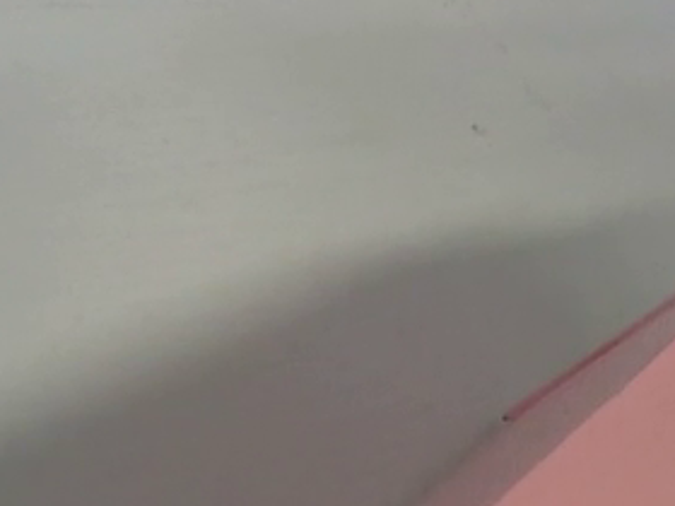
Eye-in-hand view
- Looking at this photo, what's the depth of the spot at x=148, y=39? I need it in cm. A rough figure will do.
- 28 cm.
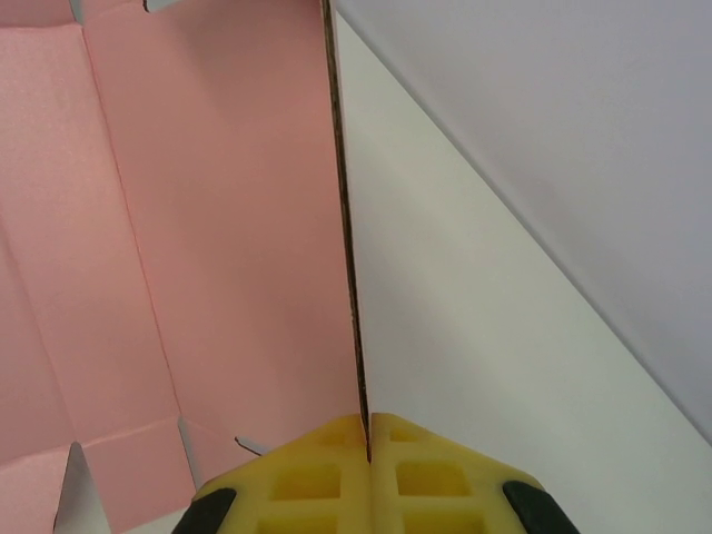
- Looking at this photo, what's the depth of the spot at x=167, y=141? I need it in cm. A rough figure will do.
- 13 cm.
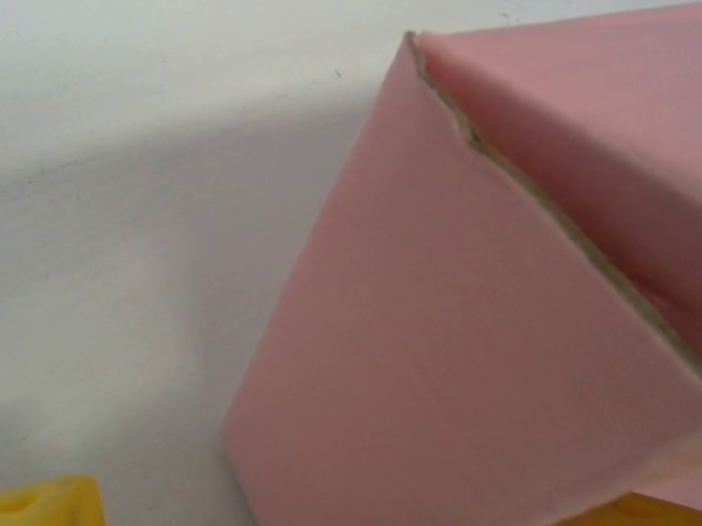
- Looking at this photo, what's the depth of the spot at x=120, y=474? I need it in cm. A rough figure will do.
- 12 cm.
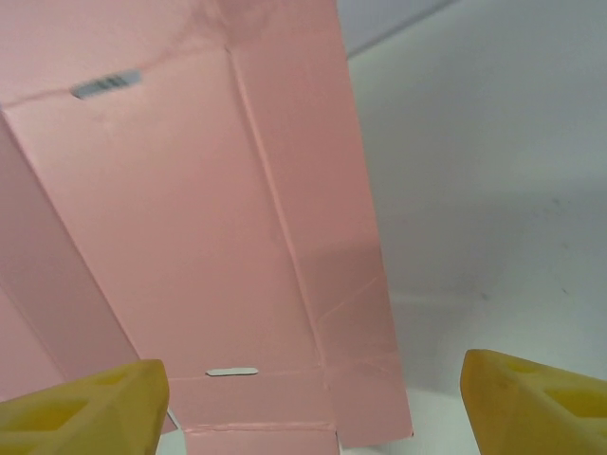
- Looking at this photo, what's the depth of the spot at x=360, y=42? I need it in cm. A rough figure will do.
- 50 cm.
